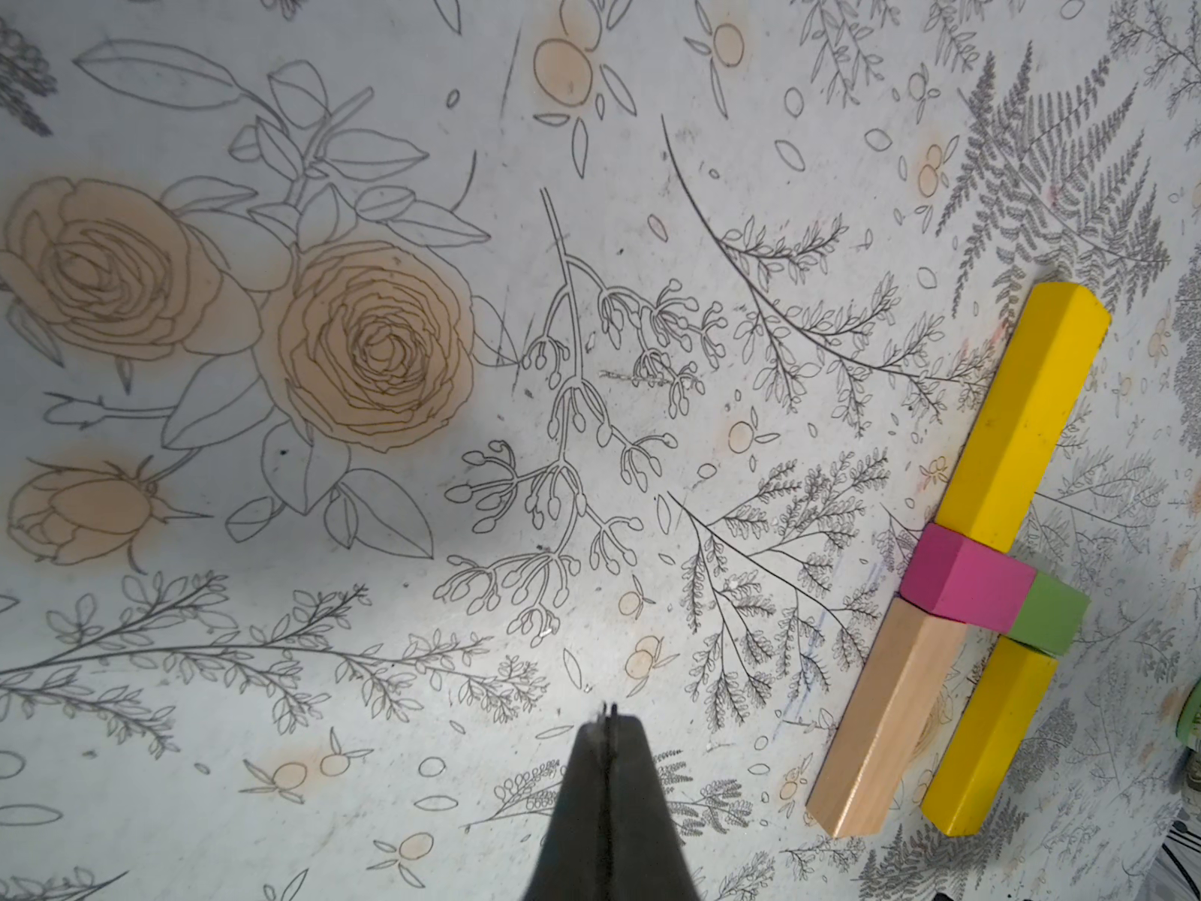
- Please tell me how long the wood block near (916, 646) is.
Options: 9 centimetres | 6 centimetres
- 9 centimetres
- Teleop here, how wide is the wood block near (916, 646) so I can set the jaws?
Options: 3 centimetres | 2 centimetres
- 3 centimetres
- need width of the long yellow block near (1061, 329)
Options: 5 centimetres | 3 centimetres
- 3 centimetres
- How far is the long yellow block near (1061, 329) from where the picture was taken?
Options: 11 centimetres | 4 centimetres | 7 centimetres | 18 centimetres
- 18 centimetres
